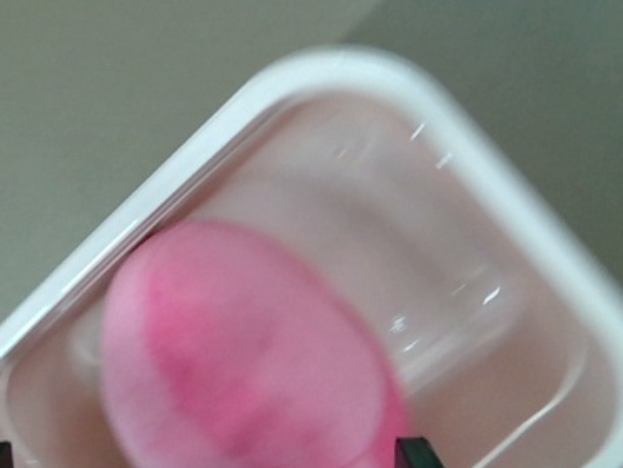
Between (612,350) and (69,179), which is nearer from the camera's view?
(612,350)

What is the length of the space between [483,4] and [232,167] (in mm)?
176

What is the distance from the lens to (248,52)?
0.397 meters

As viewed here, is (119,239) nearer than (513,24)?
Yes

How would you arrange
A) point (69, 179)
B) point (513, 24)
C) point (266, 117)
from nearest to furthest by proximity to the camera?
1. point (266, 117)
2. point (513, 24)
3. point (69, 179)

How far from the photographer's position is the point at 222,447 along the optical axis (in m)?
0.311

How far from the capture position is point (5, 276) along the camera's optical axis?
1.470 ft

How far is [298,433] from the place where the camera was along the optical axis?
31.4 cm

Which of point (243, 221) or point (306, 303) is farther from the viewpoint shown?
point (243, 221)

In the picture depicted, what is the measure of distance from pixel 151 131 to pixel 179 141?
20 millimetres

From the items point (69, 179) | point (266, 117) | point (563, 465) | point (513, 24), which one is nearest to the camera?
point (266, 117)

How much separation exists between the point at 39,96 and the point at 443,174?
0.265 metres

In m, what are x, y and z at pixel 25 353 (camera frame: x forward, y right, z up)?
(0.364, -0.167, -0.070)

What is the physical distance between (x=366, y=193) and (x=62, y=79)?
0.212 m

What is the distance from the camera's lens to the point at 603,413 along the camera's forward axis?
0.978 feet

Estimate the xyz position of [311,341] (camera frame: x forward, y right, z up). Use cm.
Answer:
(32.8, -0.1, -5.4)

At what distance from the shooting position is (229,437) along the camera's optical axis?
0.311 meters

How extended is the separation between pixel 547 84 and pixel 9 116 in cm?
34.4

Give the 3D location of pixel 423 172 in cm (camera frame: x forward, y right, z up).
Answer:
(38.7, 6.5, 3.6)

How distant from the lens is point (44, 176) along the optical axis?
42.7 centimetres

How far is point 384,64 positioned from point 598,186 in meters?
0.207

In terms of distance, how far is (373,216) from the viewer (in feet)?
1.311

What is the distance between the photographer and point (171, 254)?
0.325m
